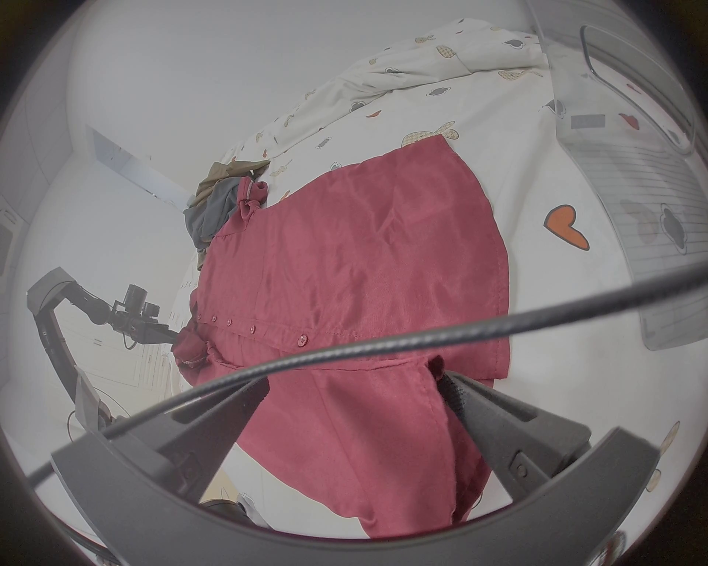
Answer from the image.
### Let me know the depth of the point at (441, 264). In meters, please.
0.126 meters

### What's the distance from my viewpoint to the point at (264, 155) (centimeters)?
76.1 centimeters

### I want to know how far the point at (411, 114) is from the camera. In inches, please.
9.8 inches

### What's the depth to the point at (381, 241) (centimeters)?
17.0 centimeters

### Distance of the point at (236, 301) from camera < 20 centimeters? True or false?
False

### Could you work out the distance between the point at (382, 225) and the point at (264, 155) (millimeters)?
930 millimeters

